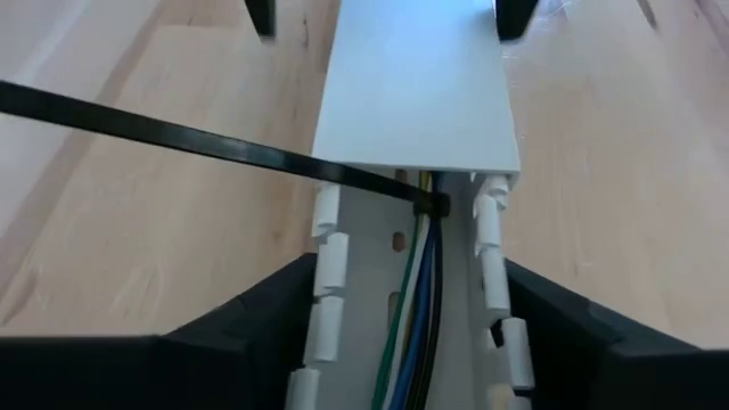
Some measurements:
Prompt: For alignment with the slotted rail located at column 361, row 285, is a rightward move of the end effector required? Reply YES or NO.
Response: NO.

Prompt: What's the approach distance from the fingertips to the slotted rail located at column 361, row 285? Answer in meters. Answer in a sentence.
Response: Projected onto the approach axis, the distance from the fingertips to the slotted rail located at column 361, row 285 comes to 0.017 meters.

